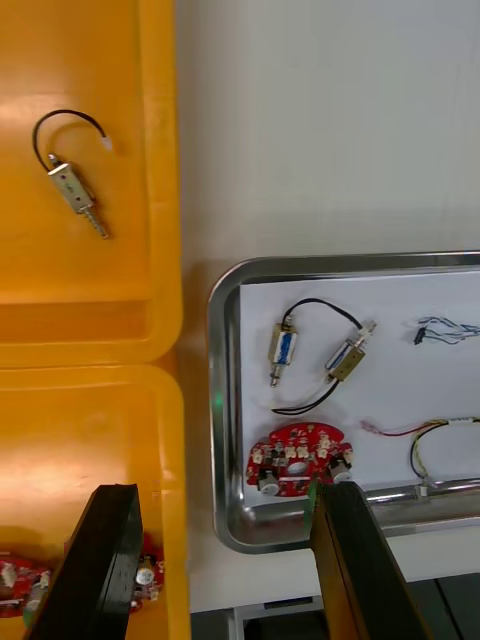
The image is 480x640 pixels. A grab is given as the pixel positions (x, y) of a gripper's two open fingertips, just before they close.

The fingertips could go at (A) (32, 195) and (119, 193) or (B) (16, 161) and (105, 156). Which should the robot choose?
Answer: A

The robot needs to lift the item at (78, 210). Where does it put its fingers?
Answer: [[56, 208], [101, 178]]

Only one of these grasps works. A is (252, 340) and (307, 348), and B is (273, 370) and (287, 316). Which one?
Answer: A

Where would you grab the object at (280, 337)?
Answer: [[256, 342], [302, 347]]

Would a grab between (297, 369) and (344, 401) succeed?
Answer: No

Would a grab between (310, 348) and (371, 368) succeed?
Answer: Yes

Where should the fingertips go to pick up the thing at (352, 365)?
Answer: [[323, 348], [359, 369]]

